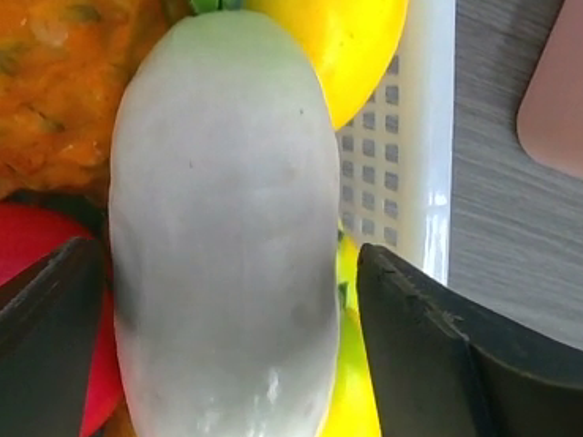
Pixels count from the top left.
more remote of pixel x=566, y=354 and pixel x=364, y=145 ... Pixel x=364, y=145.
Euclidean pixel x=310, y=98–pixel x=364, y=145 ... 3.9 in.
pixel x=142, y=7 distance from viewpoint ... 5.9 in.
